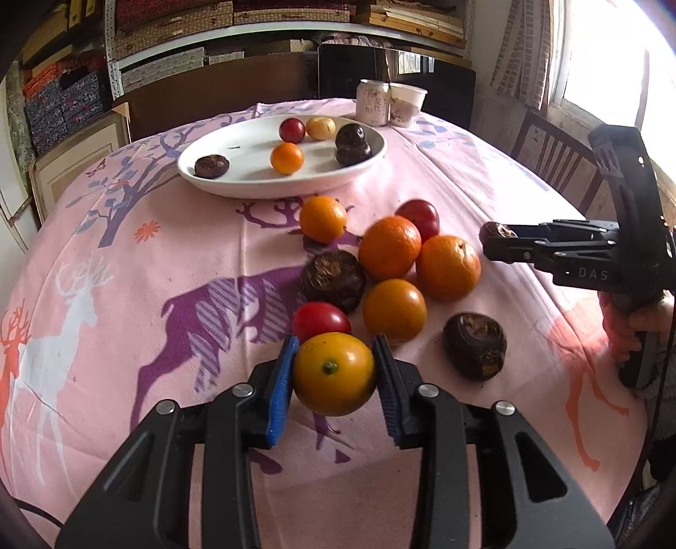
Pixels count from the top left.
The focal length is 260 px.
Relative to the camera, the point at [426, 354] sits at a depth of 0.146 m.
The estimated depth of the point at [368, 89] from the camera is 0.377 m.
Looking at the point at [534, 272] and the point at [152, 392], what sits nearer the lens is the point at [152, 392].
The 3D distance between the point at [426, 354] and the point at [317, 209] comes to 0.125 m.
